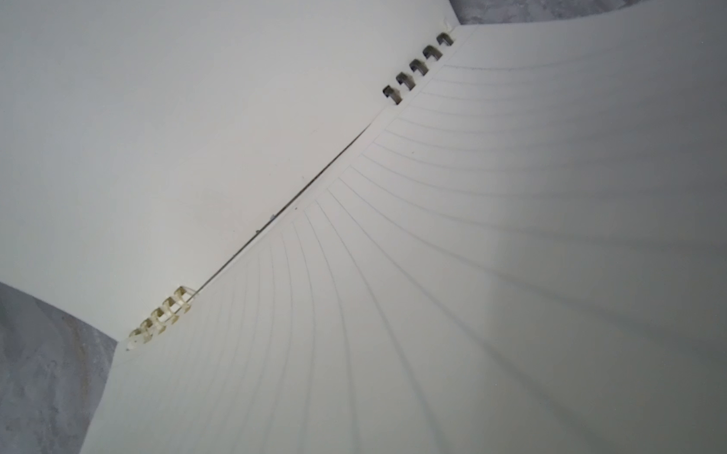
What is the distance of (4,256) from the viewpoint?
0.358ft

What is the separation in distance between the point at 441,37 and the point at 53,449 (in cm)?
33.4

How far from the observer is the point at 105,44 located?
0.324 feet

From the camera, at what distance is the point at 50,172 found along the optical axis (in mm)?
105

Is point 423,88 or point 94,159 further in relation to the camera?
point 423,88

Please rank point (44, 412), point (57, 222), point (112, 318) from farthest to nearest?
point (44, 412), point (112, 318), point (57, 222)

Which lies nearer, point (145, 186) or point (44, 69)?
point (44, 69)

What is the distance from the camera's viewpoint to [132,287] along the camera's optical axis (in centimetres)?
14.3

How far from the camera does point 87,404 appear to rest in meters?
0.17

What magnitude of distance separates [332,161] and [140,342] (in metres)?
0.15

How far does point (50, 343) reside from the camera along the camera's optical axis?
0.17 meters

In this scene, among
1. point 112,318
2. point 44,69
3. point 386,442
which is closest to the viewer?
point 386,442

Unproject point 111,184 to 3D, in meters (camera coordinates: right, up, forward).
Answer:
(-0.111, 0.018, 0.118)

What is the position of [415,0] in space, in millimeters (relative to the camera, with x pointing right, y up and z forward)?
(25, 108, 154)

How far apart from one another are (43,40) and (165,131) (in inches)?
1.72

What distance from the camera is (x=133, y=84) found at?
10.7 cm

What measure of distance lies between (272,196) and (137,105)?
0.225ft

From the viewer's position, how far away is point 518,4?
174 mm

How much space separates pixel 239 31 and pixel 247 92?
0.071 feet

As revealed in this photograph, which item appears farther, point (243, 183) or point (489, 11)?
point (489, 11)

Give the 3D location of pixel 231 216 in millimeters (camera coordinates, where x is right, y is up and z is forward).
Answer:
(-72, 5, 150)

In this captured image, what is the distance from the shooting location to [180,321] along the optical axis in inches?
5.80

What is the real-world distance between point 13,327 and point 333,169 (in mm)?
244
